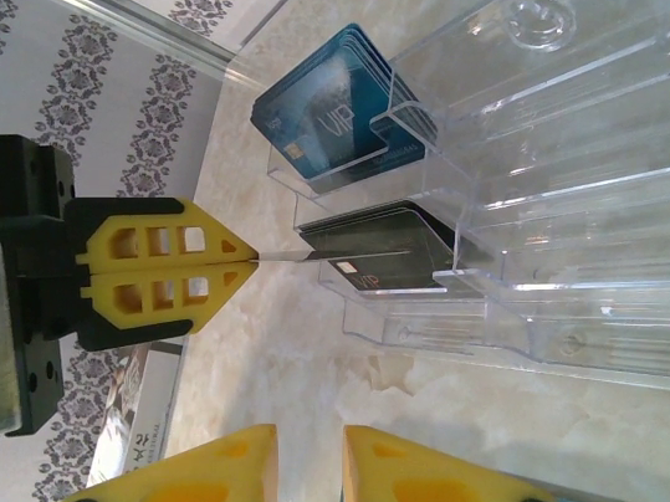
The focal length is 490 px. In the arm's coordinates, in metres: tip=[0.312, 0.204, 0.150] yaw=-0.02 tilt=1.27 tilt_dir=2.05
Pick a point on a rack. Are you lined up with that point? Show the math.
Rack: at (558, 147)
Spot straight below the gripper: (668, 490)
Error right in the image ≈ 0.006 m (as if seen from straight overhead; perspective puts the point's pixel left of the landing spot)
Error up in the image ≈ 0.144 m
Image right, in the arm's axes = (cos(yaw), sin(yaw)) = (cos(-0.02), sin(-0.02)) = (1.000, -0.020)
Image up, in the arm's axes = (-sin(yaw), cos(yaw)) = (0.020, 1.000)
Move = error right × image right + error up × image up = 0.006 × (1.000, -0.020) + 0.144 × (0.020, 1.000) = (0.009, 0.144) m
Goal = tip + move = (0.312, 0.204) + (0.009, 0.144) = (0.321, 0.348) m
Length of the move = √(0.009² + 0.144²) = 0.144 m
Lined up (within 0.02 m)? 0.144 ≥ 0.02, so no
